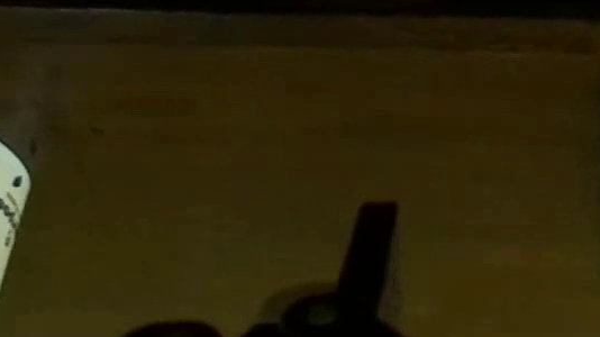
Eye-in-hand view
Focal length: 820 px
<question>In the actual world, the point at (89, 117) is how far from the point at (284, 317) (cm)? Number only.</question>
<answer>15.9</answer>
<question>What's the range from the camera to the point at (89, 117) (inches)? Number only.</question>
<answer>10.4</answer>
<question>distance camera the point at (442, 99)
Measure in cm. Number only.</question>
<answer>22.7</answer>
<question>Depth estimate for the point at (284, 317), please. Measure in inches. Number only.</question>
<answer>4.7</answer>
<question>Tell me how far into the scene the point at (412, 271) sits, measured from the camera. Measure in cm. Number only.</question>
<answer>31.5</answer>
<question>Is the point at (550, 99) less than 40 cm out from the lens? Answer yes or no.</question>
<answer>yes</answer>
